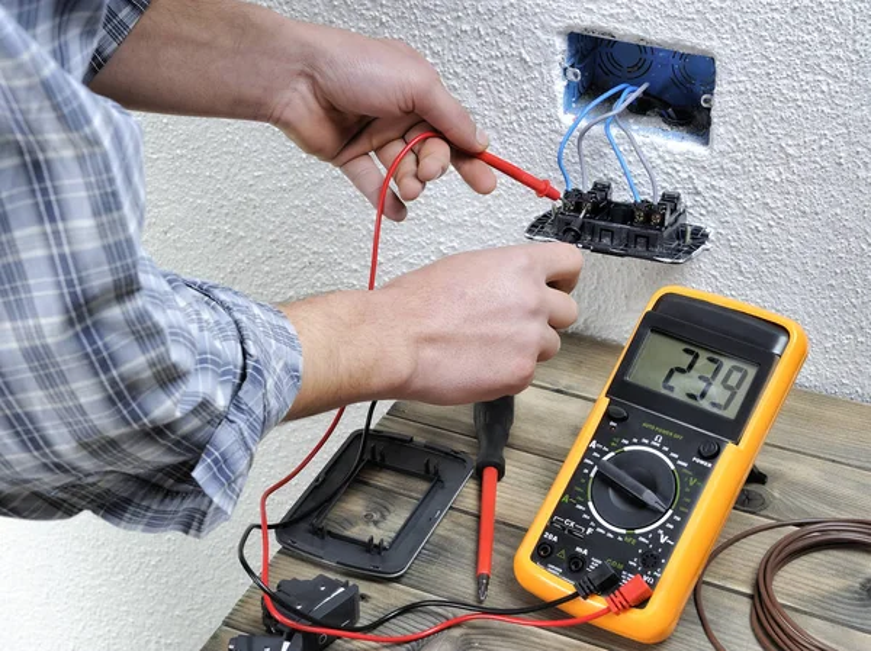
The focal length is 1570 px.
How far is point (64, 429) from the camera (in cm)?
70.7
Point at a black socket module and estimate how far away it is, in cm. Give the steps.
Pixel: (622, 225)
Edge pixels: (539, 216), (707, 237)
Size in the image = sqrt((707 - 539)**2 + (237 - 216)**2) = 169 px
Physical size ~ 10.3 cm
Distance = focal length * physical size / size in the image = 1570 * 10.3 / 169 = 95.7 cm
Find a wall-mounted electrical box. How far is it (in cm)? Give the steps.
Pixel: (640, 67)
Edge pixels: (566, 55), (712, 105)
Size in the image = sqrt((712 - 566)**2 + (105 - 55)**2) = 154 px
Physical size ~ 9.5 cm
Distance = focal length * physical size / size in the image = 1570 * 9.5 / 154 = 96.9 cm
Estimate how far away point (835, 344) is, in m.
0.98
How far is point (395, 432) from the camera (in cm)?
95.8
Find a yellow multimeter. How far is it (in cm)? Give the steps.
Pixel: (662, 455)
Edge pixels: (575, 615), (746, 305)
Size in the image = sqrt((746 - 575)**2 + (615 - 305)**2) = 354 px
Physical size ~ 19.4 cm
Distance = focal length * physical size / size in the image = 1570 * 19.4 / 354 = 86.0 cm
